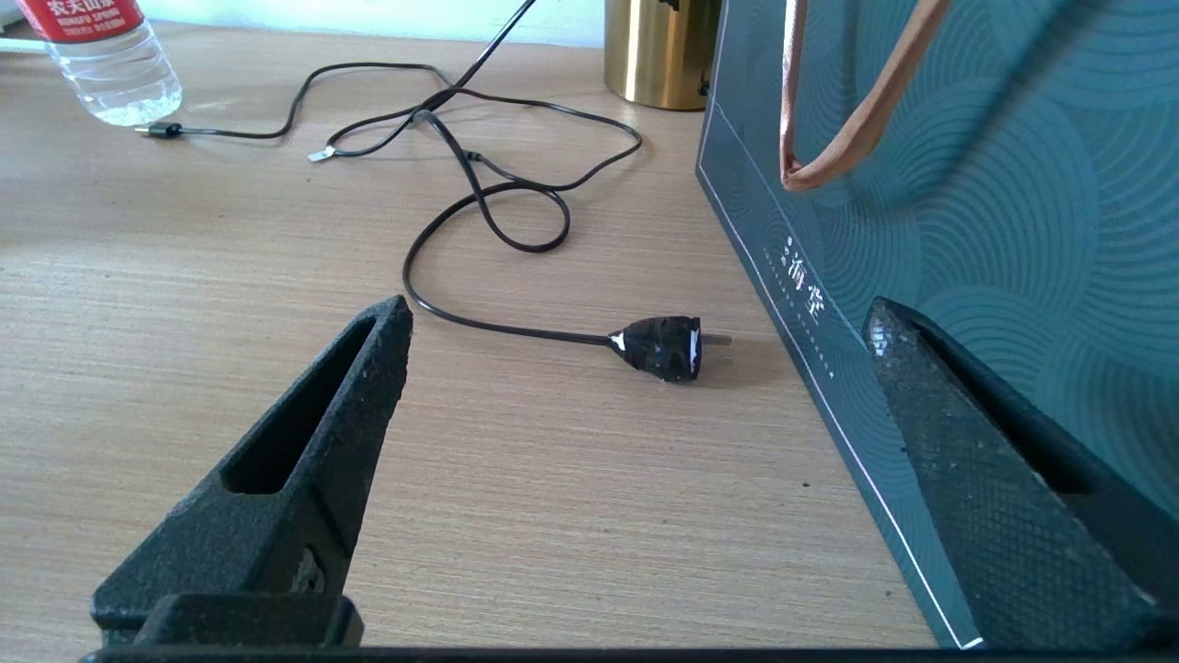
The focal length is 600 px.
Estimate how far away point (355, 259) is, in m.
0.352
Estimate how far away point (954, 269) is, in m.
0.182
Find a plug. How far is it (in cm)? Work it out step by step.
Pixel: (657, 343)
Edges: (669, 317), (669, 381)
Span in the image = 381 - 317 = 64 px
Real span: about 3.1 cm
Depth = focal length * real span / span in the image = 600 * 3.1 / 64 = 29.1 cm
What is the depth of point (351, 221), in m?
0.376
